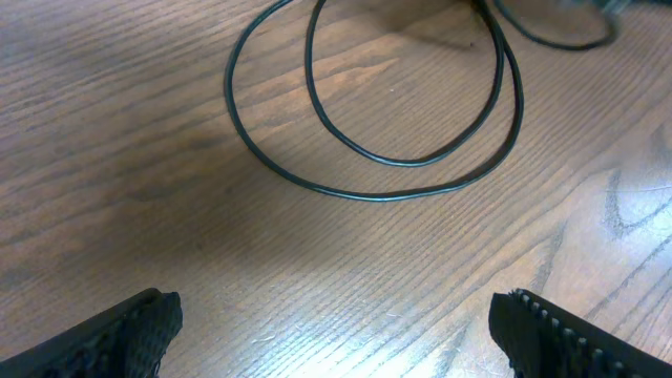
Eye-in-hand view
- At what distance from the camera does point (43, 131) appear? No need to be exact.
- Around 20 centimetres.
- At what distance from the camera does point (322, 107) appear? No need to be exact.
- Around 24 centimetres.
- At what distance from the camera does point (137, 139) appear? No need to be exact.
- Around 21 centimetres.
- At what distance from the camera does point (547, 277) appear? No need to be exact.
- Around 25 centimetres.
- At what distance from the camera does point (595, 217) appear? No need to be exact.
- Around 27 centimetres.
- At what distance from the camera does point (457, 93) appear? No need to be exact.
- Around 27 centimetres.
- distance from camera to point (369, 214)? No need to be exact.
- Around 23 centimetres.
